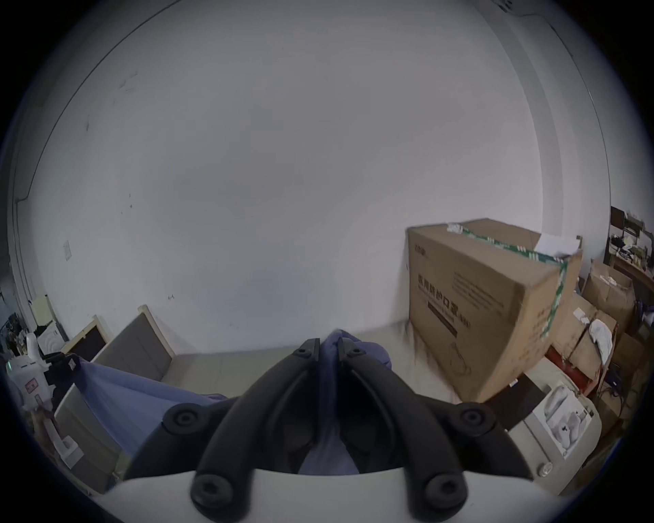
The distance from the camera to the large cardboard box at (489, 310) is 372 mm.
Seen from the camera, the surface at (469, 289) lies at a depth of 452 mm.
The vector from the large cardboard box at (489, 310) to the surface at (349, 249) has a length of 577 mm.
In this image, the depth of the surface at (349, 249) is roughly 819 mm.
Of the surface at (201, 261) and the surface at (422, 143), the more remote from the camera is the surface at (201, 261).
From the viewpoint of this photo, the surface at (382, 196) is 753 mm away.
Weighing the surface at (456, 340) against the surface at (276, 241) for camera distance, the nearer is the surface at (456, 340).
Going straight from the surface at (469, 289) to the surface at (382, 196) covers 496 mm.
